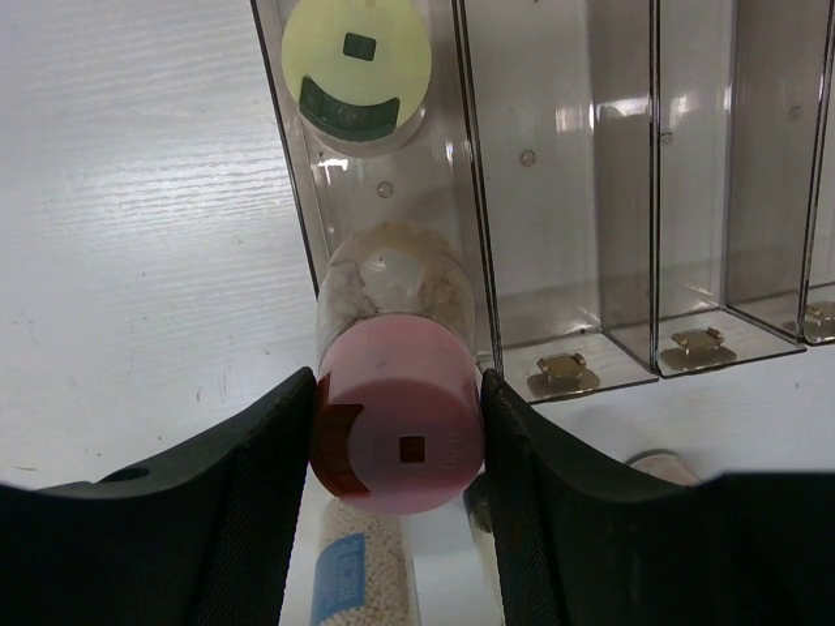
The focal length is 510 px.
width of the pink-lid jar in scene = 4.3 cm
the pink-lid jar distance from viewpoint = 12.7 cm
